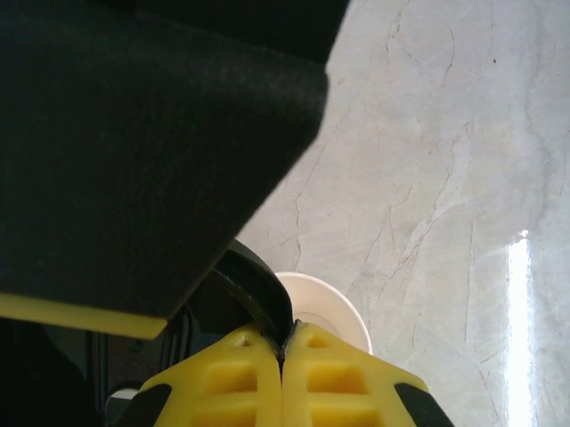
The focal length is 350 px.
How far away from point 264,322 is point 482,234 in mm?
277

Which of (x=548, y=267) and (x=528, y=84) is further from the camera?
(x=528, y=84)

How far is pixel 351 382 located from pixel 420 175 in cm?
28.5

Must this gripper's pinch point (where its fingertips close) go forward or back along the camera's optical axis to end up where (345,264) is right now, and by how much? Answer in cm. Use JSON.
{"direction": "forward", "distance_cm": 21.2}

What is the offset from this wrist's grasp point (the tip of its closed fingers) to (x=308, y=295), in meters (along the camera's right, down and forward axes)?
(0.016, 0.013, 0.113)

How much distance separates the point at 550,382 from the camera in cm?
25.1

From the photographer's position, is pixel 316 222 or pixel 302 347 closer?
pixel 302 347

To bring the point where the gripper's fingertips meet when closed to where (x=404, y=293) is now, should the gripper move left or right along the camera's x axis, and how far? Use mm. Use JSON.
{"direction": "right", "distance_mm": 102}

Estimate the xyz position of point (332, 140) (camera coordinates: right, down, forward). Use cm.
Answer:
(5.3, -7.4, 34.9)

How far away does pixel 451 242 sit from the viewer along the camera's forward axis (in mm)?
297

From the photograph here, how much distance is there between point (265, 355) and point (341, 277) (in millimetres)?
236

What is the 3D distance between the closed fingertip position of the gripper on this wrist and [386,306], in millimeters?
217

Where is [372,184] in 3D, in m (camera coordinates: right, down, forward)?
(0.087, -0.028, 0.326)

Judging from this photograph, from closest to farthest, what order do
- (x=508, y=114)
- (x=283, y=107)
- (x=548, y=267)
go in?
1. (x=283, y=107)
2. (x=548, y=267)
3. (x=508, y=114)

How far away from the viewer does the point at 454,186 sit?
0.313m

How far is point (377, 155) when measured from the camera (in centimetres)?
33.6

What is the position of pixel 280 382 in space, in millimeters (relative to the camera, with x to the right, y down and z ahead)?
(0, 31, 64)

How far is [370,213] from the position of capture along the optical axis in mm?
317

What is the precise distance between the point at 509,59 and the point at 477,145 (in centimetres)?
10.8

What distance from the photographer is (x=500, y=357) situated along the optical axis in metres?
0.261

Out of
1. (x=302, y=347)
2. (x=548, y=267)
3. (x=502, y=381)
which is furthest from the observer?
(x=548, y=267)

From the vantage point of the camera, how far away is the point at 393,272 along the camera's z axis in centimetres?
29.6

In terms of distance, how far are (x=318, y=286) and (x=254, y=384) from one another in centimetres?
13.0

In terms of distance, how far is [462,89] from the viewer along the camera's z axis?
0.346 m

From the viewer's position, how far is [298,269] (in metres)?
0.309

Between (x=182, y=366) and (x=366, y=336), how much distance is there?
0.132 metres

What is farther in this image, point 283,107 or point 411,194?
point 411,194
